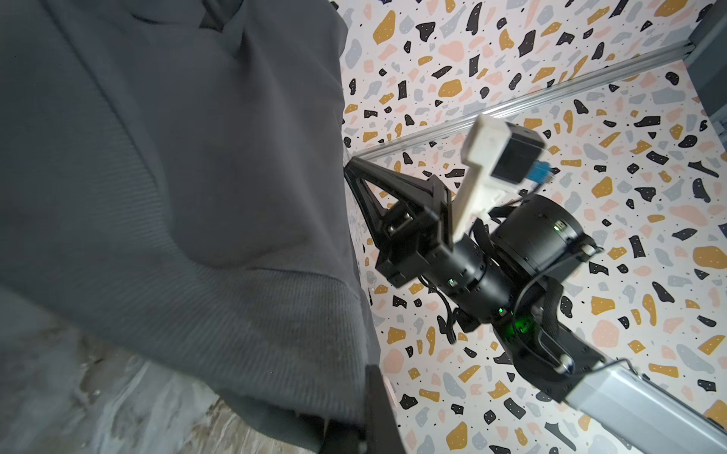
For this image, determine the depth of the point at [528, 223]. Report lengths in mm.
approx. 239 mm
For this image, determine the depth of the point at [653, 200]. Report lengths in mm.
approx. 652 mm
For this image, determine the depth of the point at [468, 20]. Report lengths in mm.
approx. 555 mm
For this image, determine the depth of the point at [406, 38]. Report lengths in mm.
approx. 568 mm
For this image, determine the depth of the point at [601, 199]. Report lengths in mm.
approx. 681 mm
